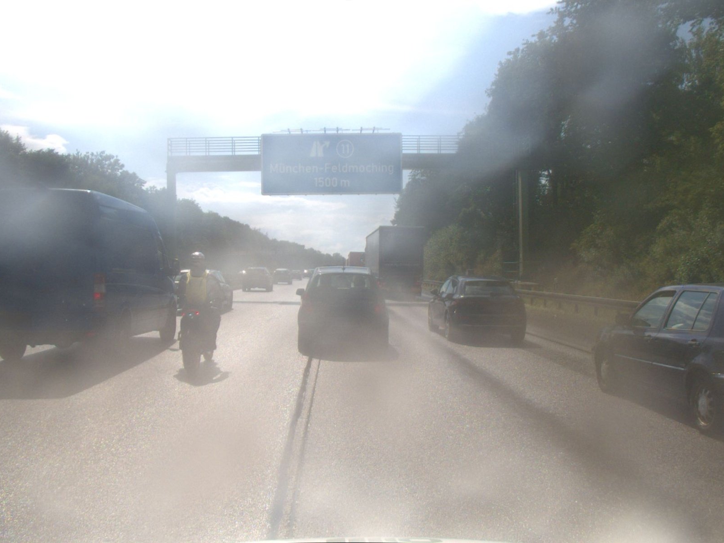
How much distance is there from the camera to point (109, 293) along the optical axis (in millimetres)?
11050

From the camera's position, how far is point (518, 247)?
43.1 m

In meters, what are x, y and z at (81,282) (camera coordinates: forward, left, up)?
(10.68, 4.14, -0.15)

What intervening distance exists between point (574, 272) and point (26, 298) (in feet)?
103

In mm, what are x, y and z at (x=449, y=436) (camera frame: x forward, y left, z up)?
(6711, -799, -1436)

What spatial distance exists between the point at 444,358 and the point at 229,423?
622 centimetres

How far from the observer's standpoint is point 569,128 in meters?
45.6

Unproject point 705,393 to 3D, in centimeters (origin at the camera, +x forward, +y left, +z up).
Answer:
(715, -332, -112)

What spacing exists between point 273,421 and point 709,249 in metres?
20.7

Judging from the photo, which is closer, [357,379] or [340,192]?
[357,379]

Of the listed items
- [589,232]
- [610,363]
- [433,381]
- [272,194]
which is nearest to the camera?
[610,363]

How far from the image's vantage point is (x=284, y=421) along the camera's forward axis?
7.37 m

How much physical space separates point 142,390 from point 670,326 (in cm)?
644

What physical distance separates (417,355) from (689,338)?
6211mm

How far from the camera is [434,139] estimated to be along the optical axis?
140 ft

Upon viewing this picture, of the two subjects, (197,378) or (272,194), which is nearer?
(197,378)

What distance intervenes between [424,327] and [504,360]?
7.58 meters

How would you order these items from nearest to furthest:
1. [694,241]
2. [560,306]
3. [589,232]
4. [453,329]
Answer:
[453,329], [694,241], [560,306], [589,232]

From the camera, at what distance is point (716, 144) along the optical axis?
33206mm

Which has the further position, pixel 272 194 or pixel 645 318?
pixel 272 194

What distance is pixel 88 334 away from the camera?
10.7 meters

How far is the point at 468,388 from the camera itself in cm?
967

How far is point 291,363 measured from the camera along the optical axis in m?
12.1
